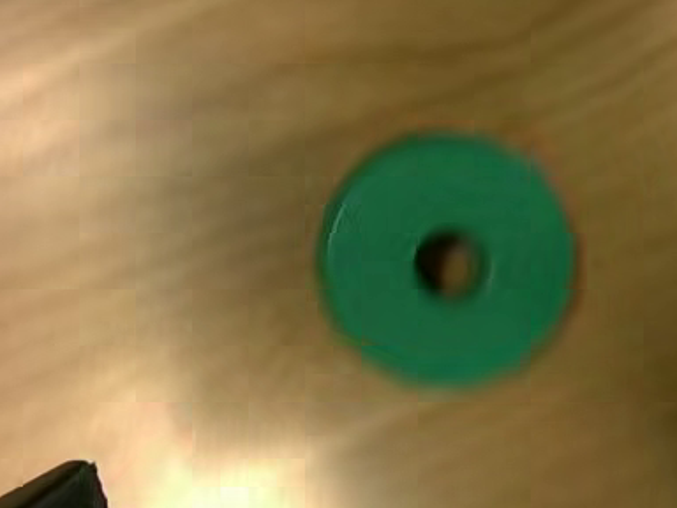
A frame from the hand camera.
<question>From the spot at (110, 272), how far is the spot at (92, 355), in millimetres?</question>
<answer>20</answer>
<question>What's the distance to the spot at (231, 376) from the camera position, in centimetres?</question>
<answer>16.7</answer>
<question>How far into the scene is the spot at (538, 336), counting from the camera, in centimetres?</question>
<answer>14.7</answer>
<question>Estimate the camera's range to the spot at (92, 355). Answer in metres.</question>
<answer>0.167</answer>
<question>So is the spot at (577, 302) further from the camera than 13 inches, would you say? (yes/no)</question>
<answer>No</answer>
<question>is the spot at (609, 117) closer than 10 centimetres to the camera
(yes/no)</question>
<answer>No</answer>
